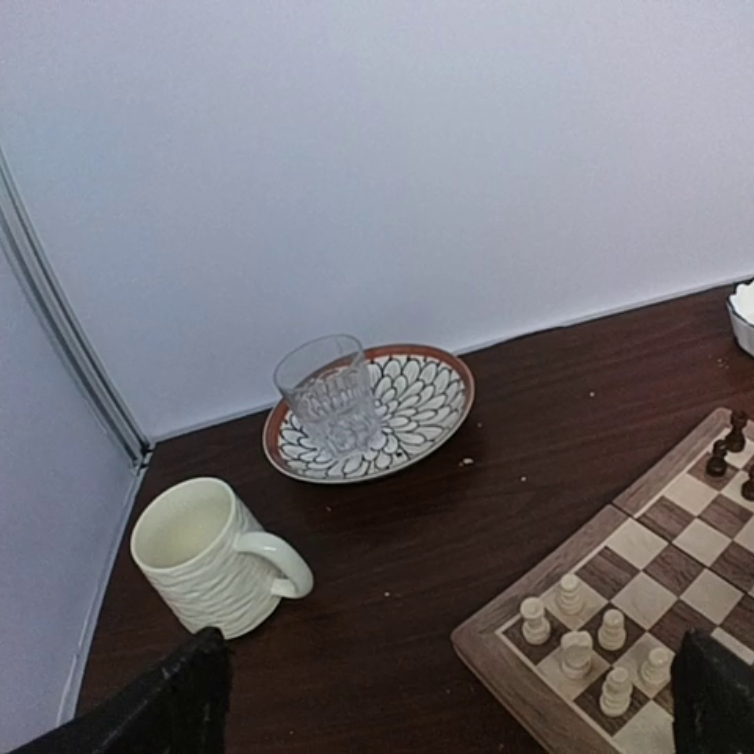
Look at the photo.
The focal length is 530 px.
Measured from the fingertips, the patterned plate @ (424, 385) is 449 millimetres away.
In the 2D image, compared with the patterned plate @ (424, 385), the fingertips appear lower.
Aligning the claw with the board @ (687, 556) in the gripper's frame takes 148 millimetres right and 132 millimetres down.
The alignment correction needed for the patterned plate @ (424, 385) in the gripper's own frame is 30 millimetres left and 128 millimetres down.
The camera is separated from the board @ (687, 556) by 301 millimetres.
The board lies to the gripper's right.
